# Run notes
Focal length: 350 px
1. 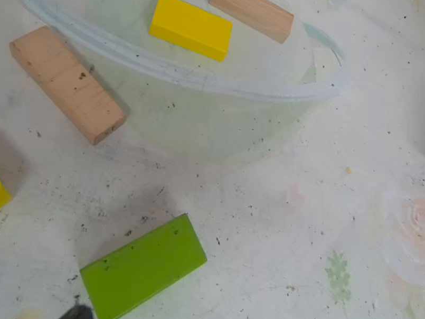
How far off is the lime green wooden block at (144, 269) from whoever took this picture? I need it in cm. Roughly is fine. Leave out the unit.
21

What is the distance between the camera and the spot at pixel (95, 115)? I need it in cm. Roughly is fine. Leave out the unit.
24

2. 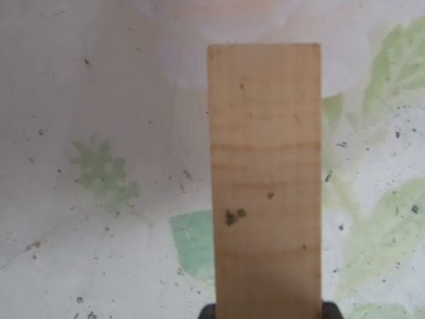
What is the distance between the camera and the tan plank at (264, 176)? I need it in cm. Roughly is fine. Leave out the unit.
8

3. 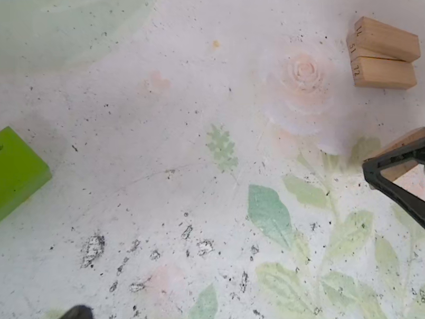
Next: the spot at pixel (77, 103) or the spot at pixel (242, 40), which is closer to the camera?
spot at pixel (77, 103)

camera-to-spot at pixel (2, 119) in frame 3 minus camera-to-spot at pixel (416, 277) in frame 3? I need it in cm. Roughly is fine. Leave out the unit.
-7

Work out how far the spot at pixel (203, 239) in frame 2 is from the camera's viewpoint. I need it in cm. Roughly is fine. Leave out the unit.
17

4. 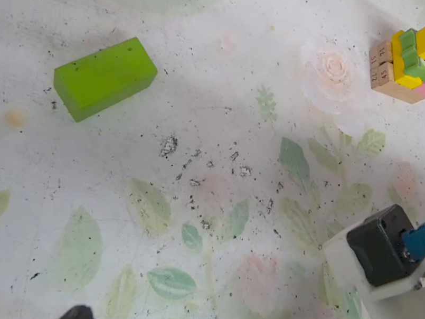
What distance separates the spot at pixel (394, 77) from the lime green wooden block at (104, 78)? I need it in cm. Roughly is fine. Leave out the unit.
31

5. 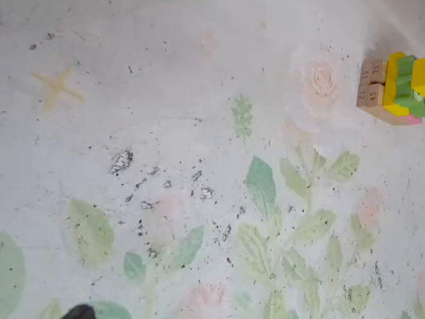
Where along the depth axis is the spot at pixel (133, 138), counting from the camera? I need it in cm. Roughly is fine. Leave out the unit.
26

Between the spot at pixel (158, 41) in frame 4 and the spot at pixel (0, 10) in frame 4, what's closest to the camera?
spot at pixel (0, 10) in frame 4

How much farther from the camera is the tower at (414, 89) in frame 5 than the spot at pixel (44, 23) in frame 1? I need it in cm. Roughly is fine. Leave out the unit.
7

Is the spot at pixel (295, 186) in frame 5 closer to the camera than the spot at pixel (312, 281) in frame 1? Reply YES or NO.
NO

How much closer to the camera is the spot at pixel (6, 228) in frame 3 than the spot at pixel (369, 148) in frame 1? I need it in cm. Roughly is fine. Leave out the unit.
9

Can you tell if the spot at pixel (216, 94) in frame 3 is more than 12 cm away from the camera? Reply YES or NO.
YES

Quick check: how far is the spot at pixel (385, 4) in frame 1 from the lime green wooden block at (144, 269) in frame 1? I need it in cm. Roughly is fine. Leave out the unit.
38

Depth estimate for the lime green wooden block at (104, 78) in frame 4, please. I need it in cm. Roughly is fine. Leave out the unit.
26

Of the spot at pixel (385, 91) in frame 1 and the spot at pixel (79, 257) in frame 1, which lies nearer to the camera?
spot at pixel (79, 257) in frame 1

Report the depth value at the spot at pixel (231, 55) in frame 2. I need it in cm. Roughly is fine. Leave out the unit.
7

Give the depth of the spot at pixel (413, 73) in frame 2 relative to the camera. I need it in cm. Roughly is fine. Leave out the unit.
15

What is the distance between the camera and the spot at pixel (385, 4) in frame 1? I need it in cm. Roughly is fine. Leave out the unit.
38

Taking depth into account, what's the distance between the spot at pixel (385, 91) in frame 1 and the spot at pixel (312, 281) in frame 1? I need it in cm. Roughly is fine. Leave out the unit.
20

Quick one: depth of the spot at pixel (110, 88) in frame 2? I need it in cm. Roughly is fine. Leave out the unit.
16

